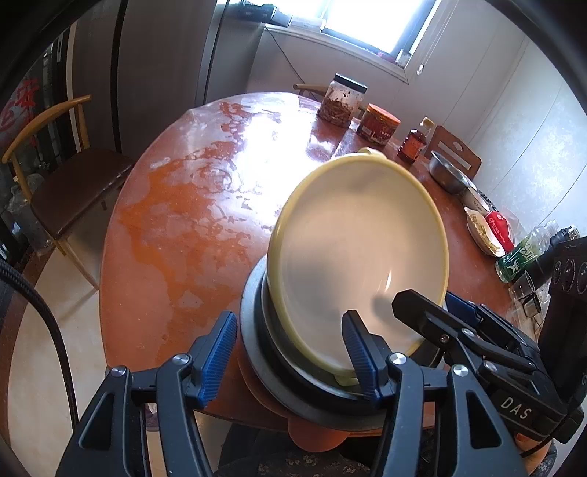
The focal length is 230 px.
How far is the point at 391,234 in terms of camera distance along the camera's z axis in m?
0.135

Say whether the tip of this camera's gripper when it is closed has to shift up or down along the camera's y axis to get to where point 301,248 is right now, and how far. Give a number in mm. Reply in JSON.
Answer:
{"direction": "up", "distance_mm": 39}

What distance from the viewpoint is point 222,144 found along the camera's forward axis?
1.027ft

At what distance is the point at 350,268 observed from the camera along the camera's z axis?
5.25 inches

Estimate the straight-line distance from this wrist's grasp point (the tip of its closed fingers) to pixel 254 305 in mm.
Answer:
24

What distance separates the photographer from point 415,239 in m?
0.131

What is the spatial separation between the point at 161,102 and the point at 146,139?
22.9cm

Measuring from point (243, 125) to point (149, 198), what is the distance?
253 millimetres

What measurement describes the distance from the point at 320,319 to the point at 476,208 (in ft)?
2.280

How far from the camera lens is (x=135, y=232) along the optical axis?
0.186m

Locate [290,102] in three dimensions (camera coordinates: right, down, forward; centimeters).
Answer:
(-0.2, -45.2, 55.0)

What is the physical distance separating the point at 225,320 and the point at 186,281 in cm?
9.2

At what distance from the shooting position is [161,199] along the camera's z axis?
0.218m

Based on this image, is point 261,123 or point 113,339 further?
point 261,123

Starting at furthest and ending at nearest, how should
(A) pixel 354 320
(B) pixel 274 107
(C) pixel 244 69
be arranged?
1. (C) pixel 244 69
2. (B) pixel 274 107
3. (A) pixel 354 320

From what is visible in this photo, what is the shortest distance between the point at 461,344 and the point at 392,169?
10.0 cm

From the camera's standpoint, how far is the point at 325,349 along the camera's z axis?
106 millimetres

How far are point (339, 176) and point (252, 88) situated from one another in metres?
1.455

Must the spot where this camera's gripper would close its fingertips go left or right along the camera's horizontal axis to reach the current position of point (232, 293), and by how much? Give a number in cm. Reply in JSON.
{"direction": "left", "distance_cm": 5.0}

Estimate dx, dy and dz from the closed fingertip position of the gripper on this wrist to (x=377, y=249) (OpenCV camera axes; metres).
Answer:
(0.055, -0.039, 0.006)

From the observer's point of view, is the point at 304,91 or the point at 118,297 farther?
the point at 304,91

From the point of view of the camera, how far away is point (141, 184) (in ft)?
0.724

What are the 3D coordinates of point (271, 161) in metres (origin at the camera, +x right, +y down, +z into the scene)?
(-0.029, -0.143, 0.320)

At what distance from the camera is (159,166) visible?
0.246 metres

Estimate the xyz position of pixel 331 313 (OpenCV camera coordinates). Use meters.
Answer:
(0.023, 0.032, 0.123)

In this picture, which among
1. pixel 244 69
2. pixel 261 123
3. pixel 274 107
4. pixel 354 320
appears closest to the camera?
pixel 354 320

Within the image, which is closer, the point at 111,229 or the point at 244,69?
the point at 111,229
